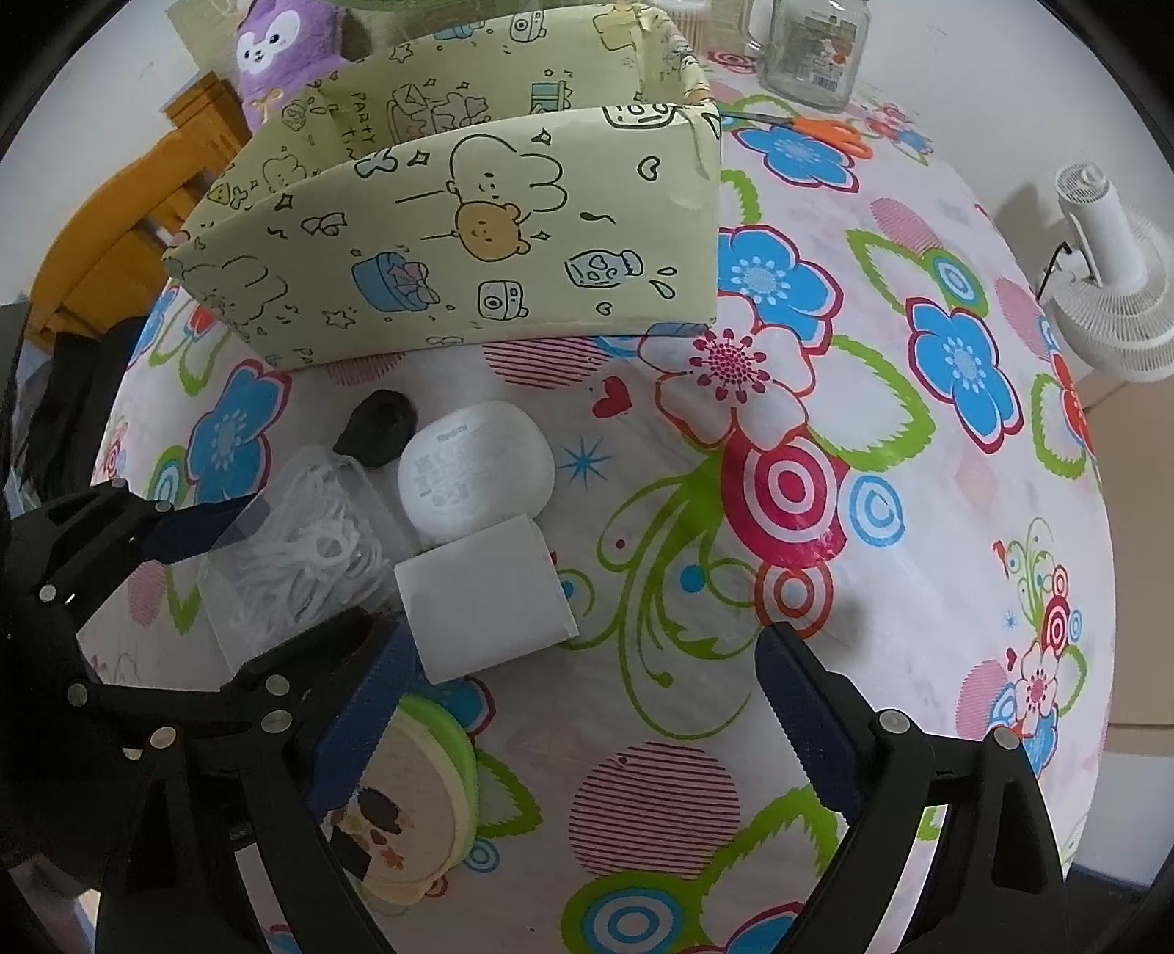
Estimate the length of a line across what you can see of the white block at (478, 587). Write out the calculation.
Physical span ≈ 3.8 cm
Opposite edges: (459, 538), (506, 661)
Span in the image = √((506 - 459)² + (661 - 538)²) = 132 px
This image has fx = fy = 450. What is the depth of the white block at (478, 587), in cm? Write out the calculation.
Distance = focal length · physical span / span in the image = 450 · 3.8 / 132 = 13.0 cm
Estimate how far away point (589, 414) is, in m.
0.162
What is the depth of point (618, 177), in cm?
9.1
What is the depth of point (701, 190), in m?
0.093
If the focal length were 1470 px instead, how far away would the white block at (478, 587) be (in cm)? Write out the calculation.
Distance = focal length · physical span / span in the image = 1470 · 3.8 / 132 = 42.3 cm
